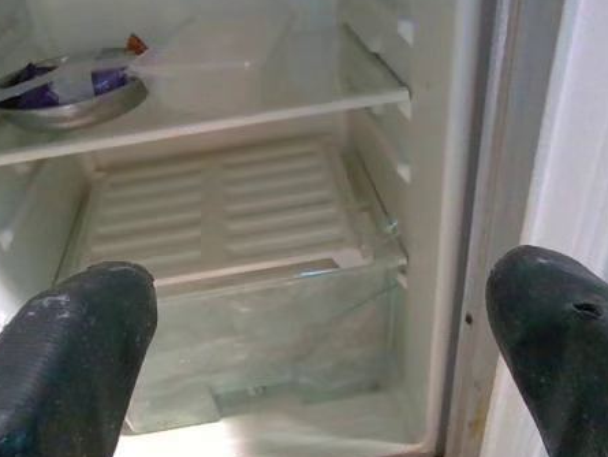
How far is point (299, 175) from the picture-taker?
0.654m

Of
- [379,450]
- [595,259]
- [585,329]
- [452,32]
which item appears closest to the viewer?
[585,329]

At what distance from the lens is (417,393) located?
0.594 meters

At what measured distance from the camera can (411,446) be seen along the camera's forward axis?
0.610 meters

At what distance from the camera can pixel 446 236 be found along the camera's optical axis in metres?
0.443

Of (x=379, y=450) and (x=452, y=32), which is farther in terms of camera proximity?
(x=379, y=450)

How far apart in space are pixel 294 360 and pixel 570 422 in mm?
571

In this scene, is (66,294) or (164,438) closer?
(66,294)

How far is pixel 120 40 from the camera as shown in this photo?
0.648m

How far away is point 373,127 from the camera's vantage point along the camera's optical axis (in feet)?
1.931

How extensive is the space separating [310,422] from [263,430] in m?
0.058

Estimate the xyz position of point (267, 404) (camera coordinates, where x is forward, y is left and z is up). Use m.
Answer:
(0.670, 0.046, -0.217)

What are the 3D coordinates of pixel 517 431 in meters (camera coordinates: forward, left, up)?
(0.423, -0.165, -0.158)

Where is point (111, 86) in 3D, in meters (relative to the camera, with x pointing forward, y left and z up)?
(0.476, 0.165, 0.120)

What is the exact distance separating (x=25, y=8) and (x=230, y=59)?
0.316 meters

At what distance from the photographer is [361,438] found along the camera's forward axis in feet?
2.056

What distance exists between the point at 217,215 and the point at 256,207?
43 millimetres

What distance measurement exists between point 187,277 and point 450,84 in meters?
0.303

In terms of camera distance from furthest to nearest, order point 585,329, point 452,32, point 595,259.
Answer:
point 452,32 > point 595,259 > point 585,329

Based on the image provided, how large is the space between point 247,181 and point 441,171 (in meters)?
0.291

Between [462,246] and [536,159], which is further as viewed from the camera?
[462,246]

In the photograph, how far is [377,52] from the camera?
20.72 inches

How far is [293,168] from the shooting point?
66.8cm
